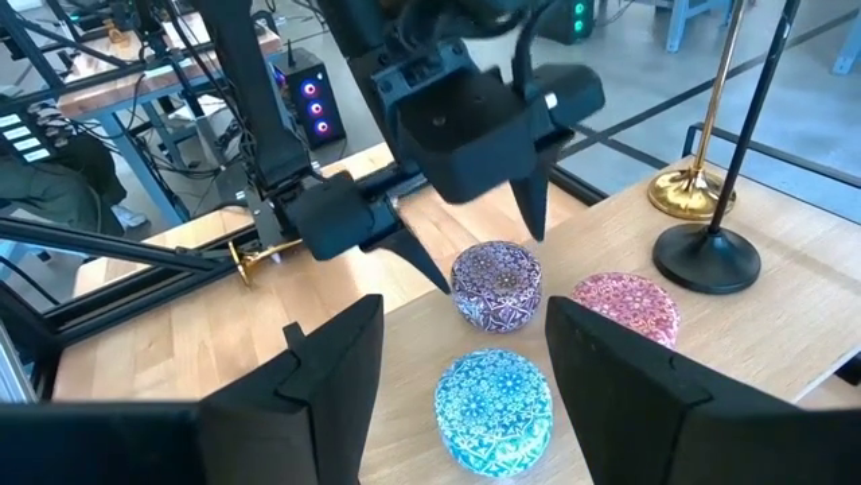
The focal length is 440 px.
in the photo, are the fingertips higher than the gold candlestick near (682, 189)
no
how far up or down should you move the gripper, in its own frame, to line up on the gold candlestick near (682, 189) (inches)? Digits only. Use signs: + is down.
1.3
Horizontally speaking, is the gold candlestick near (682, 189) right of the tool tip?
yes
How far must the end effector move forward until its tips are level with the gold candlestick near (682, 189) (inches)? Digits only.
10.3
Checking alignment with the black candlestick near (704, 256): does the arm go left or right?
right
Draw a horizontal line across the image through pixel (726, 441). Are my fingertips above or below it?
above
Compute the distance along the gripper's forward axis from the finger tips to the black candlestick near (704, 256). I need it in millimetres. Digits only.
185
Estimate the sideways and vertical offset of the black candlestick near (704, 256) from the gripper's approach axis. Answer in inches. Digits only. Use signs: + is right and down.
7.2, 2.4
